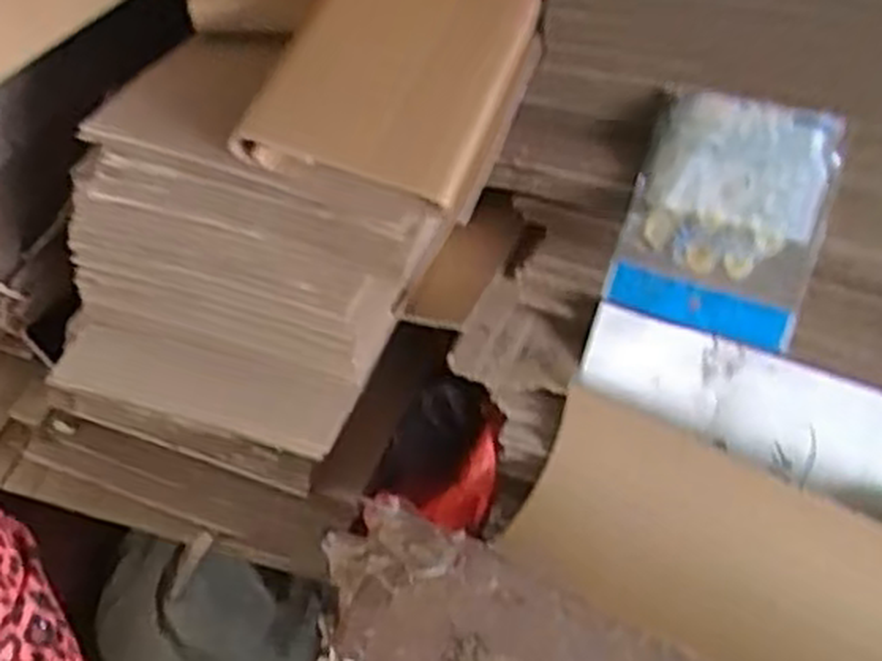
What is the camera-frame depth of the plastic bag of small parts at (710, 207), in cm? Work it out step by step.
Edge pixels: (765, 101), (694, 329)
Physical span parallel to the image plane ≈ 17.3 cm
Apparent span = √((765 - 694)² + (329 - 101)²) = 239 px
Focal length ≈ 900 px
Depth = focal length × physical span / apparent span = 900 × 17.3 / 239 = 65.1 cm
